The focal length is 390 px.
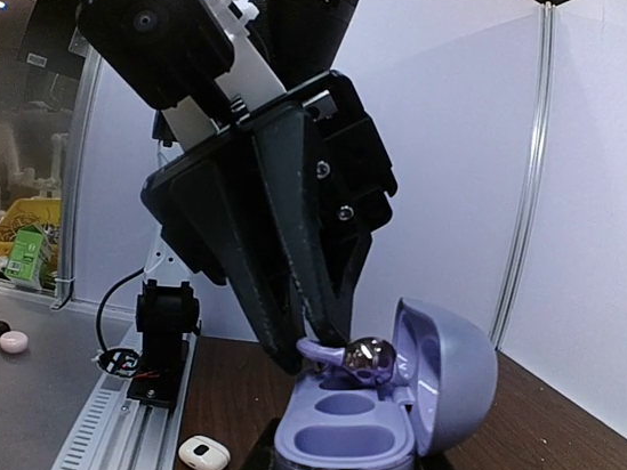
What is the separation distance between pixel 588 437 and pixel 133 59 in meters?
0.745

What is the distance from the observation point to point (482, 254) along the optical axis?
86.8 centimetres

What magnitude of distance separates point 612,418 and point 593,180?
49.1 cm

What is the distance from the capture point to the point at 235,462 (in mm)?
385

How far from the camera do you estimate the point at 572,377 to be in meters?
0.644

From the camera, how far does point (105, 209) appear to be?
0.690 m

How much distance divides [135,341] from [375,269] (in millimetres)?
500

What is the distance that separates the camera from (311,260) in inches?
4.00

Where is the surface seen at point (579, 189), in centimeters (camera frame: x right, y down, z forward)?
(58.4, -9.7, 70.9)

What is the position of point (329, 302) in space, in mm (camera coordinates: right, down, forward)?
(4, 18, 99)

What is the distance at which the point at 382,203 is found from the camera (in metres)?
0.169

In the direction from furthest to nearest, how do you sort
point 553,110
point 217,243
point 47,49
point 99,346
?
point 553,110, point 47,49, point 99,346, point 217,243

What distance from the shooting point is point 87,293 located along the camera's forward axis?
0.707m

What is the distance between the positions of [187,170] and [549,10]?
3.607 feet

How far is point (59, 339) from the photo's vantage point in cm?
54.1

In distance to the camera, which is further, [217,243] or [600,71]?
[600,71]

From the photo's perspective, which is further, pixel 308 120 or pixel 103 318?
pixel 103 318

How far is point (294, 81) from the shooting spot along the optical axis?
0.202m

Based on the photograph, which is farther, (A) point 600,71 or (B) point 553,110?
(B) point 553,110

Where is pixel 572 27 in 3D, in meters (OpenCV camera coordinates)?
(0.643, -0.520, 0.719)

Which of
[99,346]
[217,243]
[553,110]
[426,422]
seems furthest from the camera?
[553,110]

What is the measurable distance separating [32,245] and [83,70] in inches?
15.02

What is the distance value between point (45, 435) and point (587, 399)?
0.896 meters
